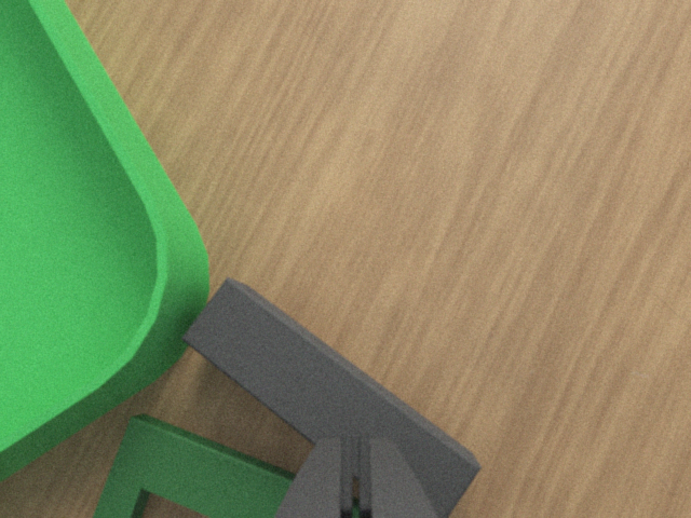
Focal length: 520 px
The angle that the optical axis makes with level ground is 78°.
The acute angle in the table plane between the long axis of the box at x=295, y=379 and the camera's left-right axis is 36°.
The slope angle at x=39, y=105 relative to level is 0°.
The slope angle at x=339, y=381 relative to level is 0°.
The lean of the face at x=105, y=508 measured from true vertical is 90°.
